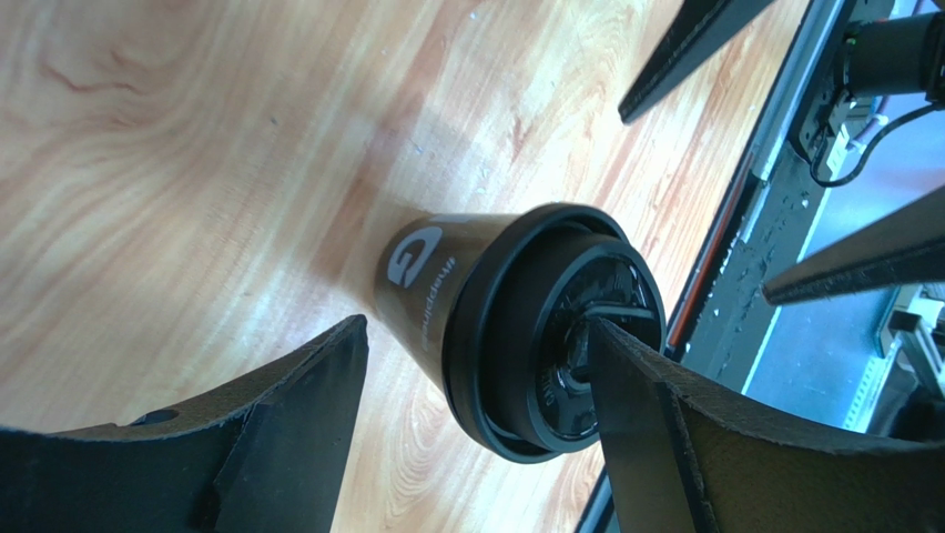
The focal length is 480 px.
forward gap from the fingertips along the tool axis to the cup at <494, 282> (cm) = 0.6
